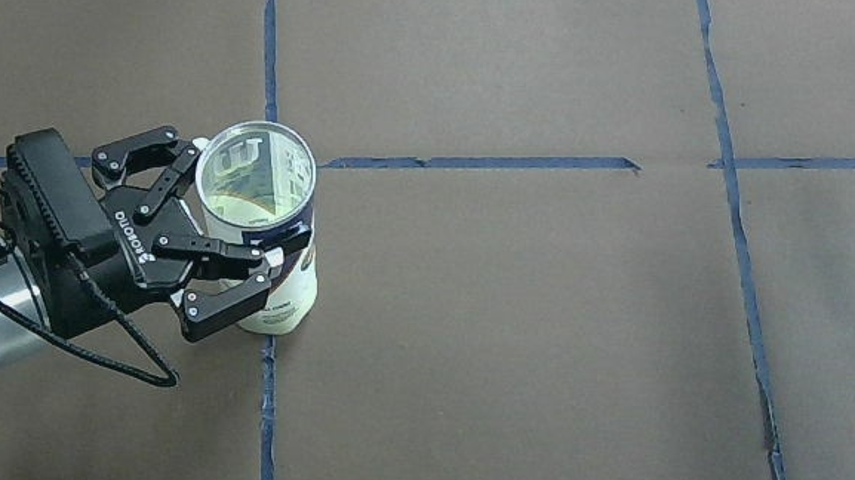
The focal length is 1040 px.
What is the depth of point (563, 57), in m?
0.94
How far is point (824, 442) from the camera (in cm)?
81.8
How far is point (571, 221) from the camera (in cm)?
88.4
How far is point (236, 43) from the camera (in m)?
0.94
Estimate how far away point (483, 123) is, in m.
0.91
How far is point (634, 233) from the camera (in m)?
0.88
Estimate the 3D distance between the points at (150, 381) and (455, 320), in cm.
25.2
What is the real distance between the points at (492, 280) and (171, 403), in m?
0.28
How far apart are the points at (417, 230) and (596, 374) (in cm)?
18.7
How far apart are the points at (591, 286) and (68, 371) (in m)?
0.43
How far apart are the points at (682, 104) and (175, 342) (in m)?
0.50
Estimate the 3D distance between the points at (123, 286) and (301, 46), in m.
0.40
